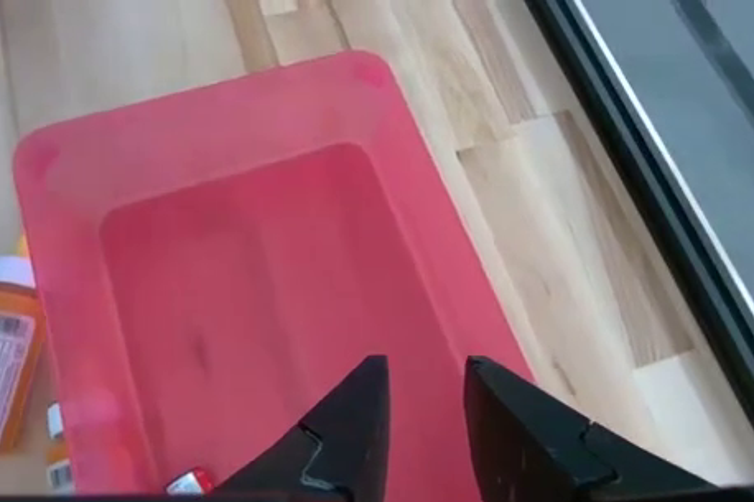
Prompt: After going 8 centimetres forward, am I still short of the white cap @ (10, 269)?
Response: Yes

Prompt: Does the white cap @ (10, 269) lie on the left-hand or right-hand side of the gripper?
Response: Left

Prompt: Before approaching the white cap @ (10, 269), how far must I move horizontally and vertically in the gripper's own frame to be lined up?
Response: Left 19.8 centimetres / down 2.5 centimetres

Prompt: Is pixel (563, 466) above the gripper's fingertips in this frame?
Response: No

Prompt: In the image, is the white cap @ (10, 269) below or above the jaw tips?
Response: Above

